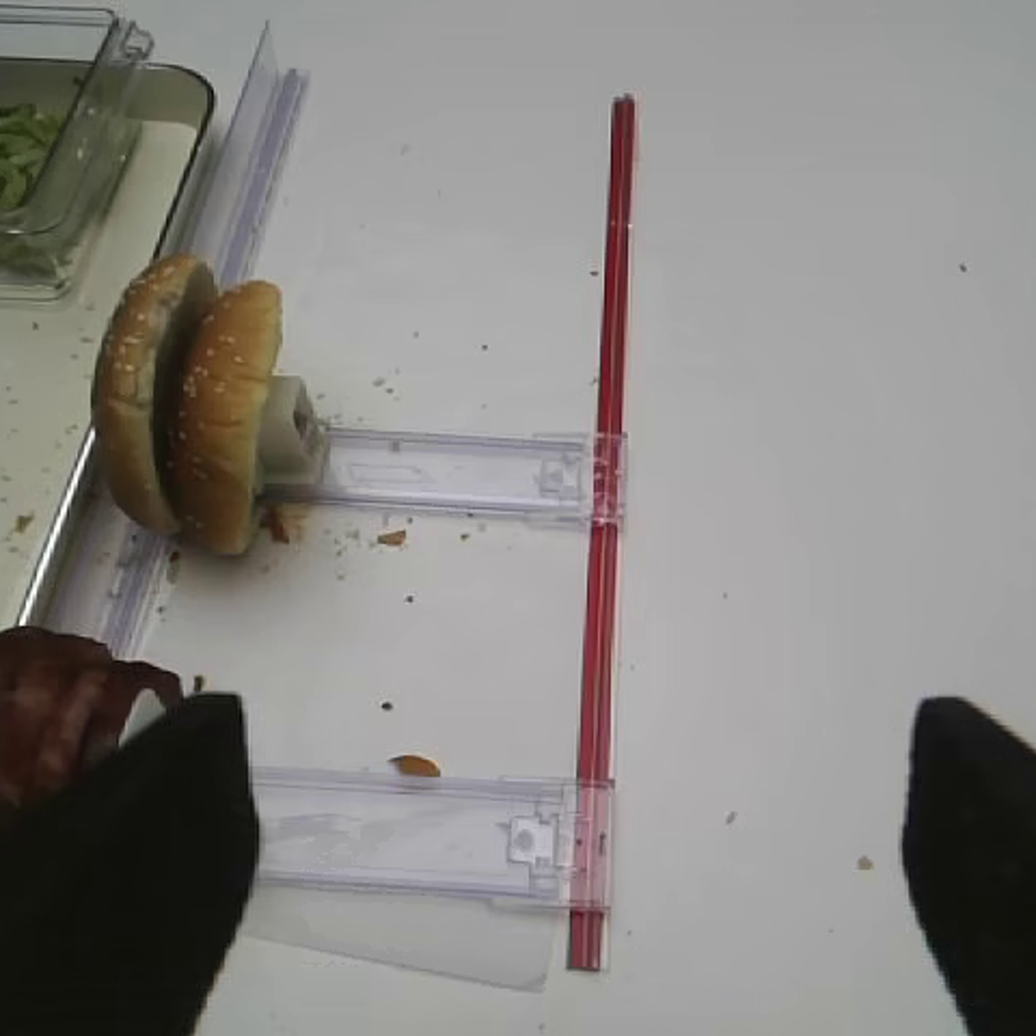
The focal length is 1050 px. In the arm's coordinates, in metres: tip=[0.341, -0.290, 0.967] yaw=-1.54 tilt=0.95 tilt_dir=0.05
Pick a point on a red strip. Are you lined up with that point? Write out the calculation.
Red strip: at (603, 573)
Spot straight below the gripper: (588, 1017)
Gap right in the picture ≈ 0.005 m
Gap up in the picture ≈ 0.144 m
Picture right, in the arm's axes = (cos(yaw), sin(yaw)) = (cos(-1.54), sin(-1.54)) = (0.031, -1.000)
Picture up, in the arm's axes = (-sin(yaw), cos(yaw)) = (1.000, 0.031)
Move = gap right × picture right + gap up × picture up = 0.005 × (0.031, -1.000) + 0.144 × (1.000, 0.031) = (0.144, -0.001) m
New position = tip + move = (0.341, -0.290) + (0.144, -0.001) = (0.485, -0.291) m
Length of the move = √(0.144² + (-0.001)²) = 0.144 m
Lined up (within 0.02 m)? 0.144 ≥ 0.02, so no
